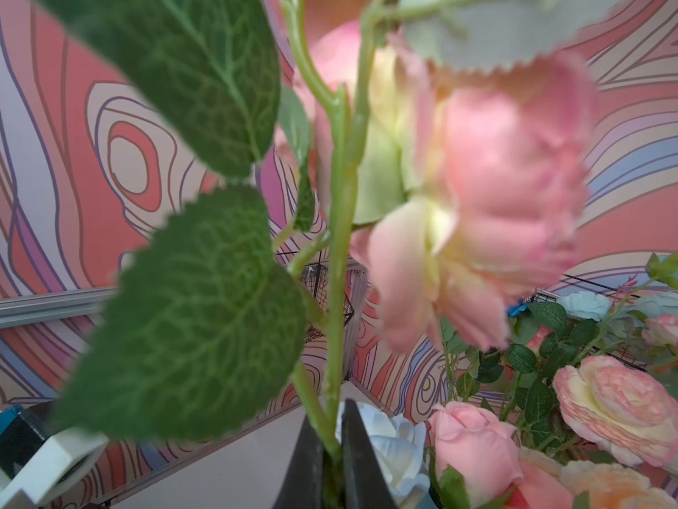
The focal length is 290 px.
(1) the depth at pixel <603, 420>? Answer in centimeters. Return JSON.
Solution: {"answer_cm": 23.6}
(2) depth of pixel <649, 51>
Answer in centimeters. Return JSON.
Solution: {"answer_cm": 45.9}
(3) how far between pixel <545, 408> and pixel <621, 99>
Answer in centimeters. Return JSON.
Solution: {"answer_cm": 49.3}
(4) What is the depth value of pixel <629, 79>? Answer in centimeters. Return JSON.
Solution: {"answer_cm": 47.5}
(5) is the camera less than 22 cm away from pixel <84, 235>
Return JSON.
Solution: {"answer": false}
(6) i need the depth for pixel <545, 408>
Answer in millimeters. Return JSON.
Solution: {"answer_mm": 311}
